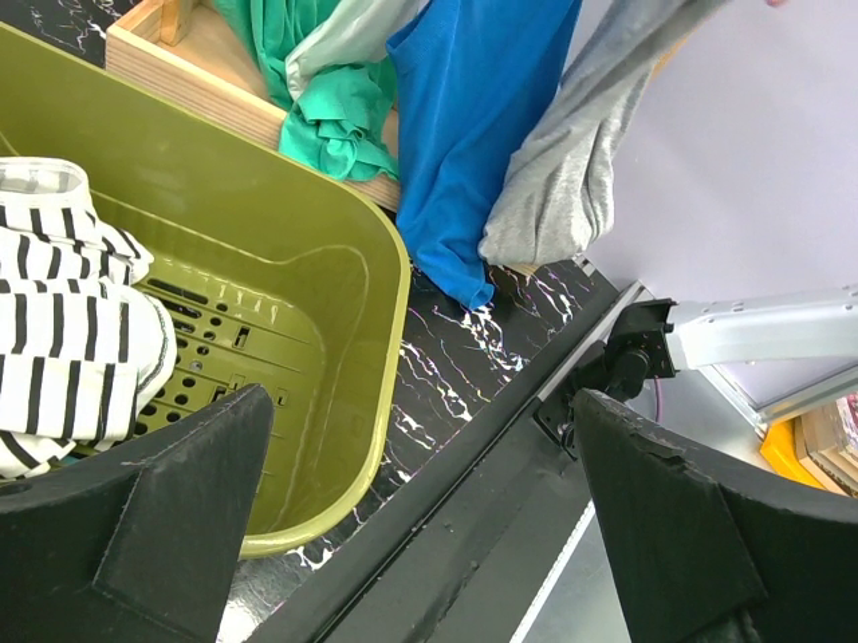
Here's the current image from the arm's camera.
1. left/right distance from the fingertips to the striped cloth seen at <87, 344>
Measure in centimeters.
About 20.9 centimeters left, I think.
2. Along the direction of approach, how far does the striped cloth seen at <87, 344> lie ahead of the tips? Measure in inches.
Around 4.5 inches forward.
